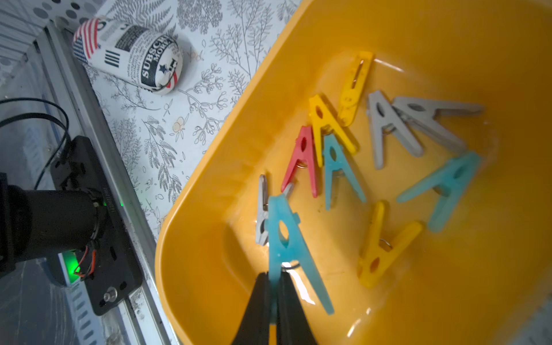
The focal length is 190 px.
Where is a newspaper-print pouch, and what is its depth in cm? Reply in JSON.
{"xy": [131, 53], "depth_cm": 20.0}
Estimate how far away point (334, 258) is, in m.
0.156
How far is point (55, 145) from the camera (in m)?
0.271
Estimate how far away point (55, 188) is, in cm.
25.3
